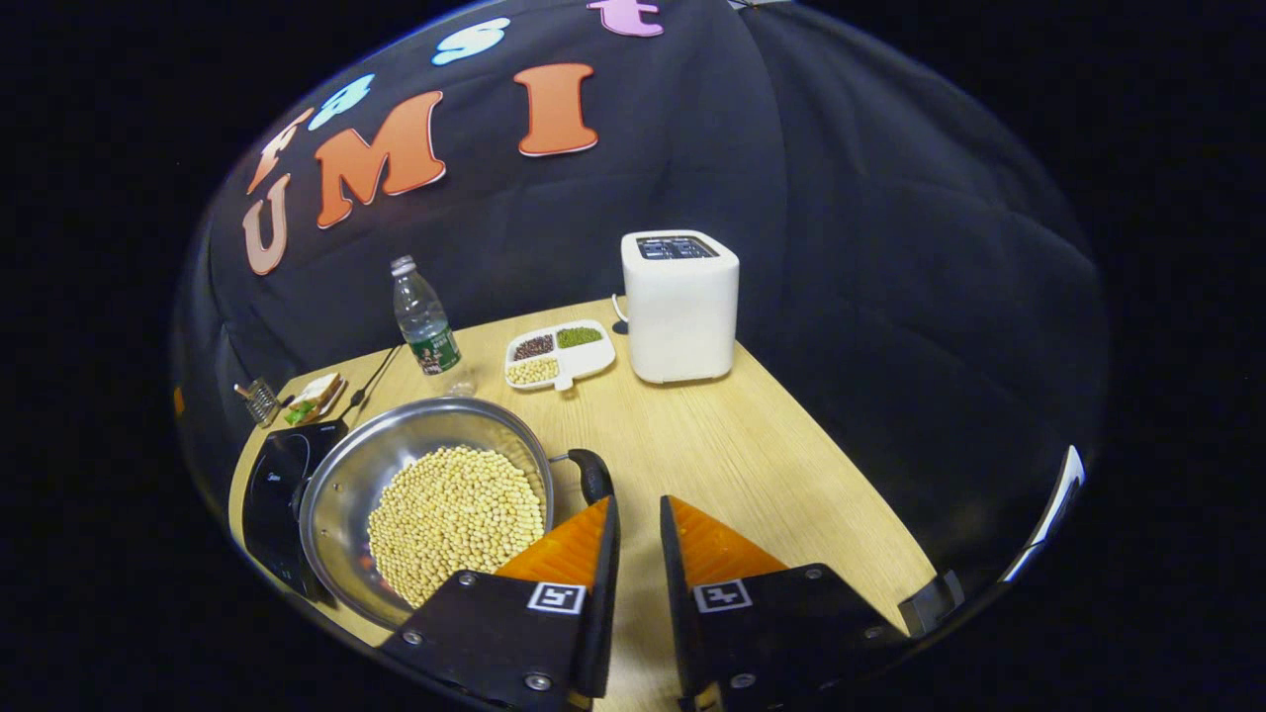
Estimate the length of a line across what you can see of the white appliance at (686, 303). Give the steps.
Physical span ≈ 11.4 cm
Endpoints: (628, 309), (737, 299)
Span in pixels = √((737 − 628)² + (309 − 299)²) = 109 px
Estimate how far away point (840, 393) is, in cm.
64.8
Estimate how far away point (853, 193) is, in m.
0.44
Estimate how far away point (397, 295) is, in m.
0.29
